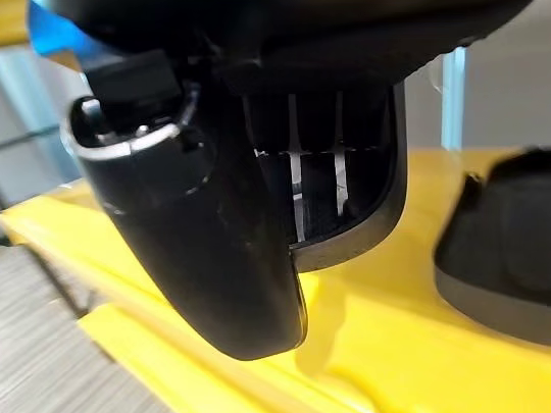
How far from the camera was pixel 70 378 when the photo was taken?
3.444ft

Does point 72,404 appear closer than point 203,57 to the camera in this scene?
No

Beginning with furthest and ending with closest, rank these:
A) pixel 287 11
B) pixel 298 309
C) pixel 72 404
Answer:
pixel 72 404, pixel 298 309, pixel 287 11

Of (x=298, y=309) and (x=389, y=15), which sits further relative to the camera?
(x=298, y=309)

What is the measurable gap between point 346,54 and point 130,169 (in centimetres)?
4.1

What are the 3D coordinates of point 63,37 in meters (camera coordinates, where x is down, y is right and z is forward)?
(-0.027, -0.034, 0.049)

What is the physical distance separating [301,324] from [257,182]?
0.042 m

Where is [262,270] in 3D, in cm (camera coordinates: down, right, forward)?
(1.4, -0.3, 6.6)

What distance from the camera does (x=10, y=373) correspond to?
3.742ft

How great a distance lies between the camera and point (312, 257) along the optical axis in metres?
0.093

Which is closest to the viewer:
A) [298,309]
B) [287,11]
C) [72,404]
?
[287,11]

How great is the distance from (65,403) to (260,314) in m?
1.242

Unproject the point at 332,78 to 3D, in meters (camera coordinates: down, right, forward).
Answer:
(-0.026, 0.011, 0.060)

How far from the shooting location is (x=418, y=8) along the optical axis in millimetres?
45

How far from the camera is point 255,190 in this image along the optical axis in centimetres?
6.2

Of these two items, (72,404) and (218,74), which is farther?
(72,404)

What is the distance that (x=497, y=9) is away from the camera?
4.6 centimetres

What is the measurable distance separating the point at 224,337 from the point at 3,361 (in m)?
1.645

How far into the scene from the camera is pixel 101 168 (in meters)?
0.050

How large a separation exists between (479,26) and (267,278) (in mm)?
60

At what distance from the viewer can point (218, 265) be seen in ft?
0.202

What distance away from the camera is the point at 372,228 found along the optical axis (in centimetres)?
9.5

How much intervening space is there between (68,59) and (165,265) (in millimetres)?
39
